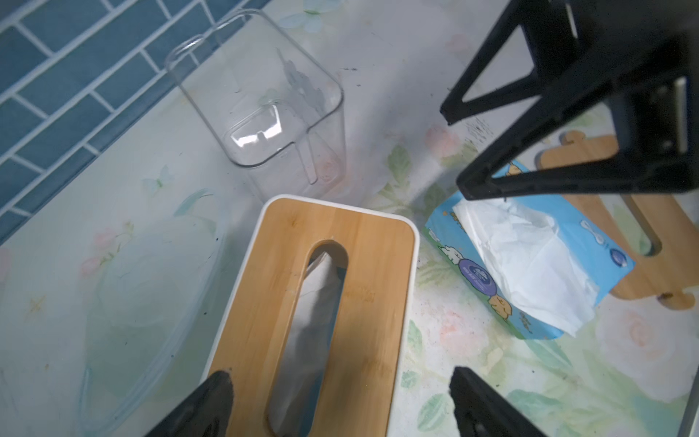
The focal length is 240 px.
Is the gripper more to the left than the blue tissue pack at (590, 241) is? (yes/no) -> yes
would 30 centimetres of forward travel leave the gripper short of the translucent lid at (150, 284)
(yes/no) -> no
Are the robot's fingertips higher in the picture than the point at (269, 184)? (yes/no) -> no
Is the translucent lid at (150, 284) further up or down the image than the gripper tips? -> up
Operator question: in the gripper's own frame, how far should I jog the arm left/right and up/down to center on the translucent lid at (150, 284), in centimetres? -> 22.4 centimetres to the left and 9.1 centimetres down
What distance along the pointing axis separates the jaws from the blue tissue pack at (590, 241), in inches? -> 4.4 inches
